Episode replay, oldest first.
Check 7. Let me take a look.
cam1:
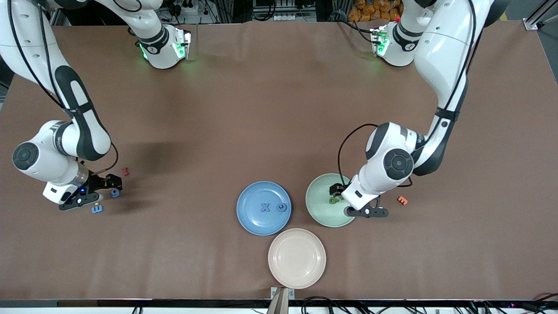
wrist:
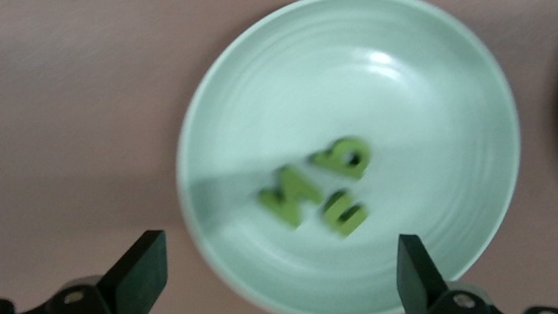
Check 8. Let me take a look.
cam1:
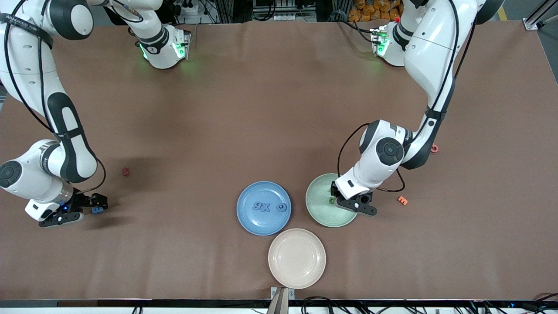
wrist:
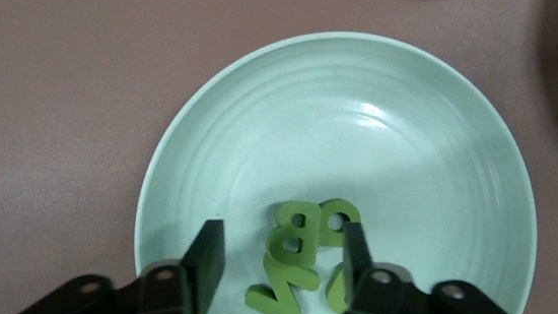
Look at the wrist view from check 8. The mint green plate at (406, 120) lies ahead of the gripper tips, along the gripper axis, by 6 centimetres.
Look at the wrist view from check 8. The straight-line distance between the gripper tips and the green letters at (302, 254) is 4 centimetres.
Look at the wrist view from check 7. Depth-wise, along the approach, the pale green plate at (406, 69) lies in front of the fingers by 8 centimetres.
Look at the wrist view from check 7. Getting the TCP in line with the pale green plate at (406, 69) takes 7 centimetres right and 8 centimetres up.
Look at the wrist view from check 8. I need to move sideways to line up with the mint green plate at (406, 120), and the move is 6 centimetres right.
